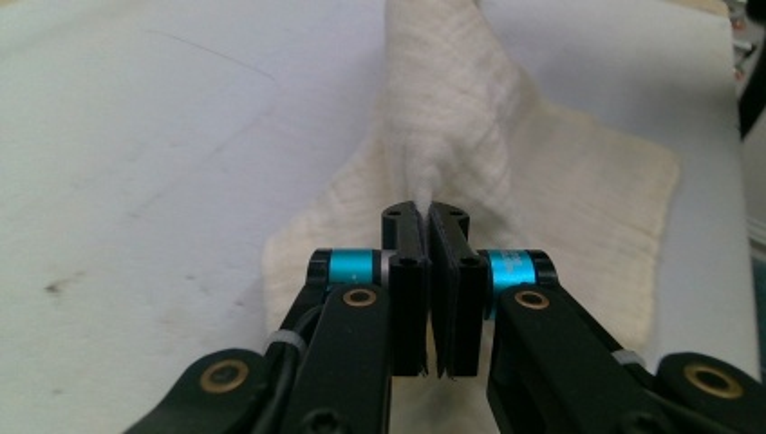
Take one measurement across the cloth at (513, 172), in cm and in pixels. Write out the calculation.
True span ≈ 18.5 cm
Endpoints: (347, 163), (674, 181)
Span in the image = sqrt((674 - 347)^2 + (181 - 163)^2) = 327 px
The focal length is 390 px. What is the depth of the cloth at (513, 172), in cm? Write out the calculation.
Depth = focal length * true span / span in the image = 390 * 18.5 / 327 = 22.1 cm
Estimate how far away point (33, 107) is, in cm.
22.5
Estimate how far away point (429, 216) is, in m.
0.115
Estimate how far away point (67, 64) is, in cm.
25.4
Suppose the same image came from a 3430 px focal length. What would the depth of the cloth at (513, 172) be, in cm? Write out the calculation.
Depth = focal length * true span / span in the image = 3430 * 18.5 / 327 = 194.1 cm
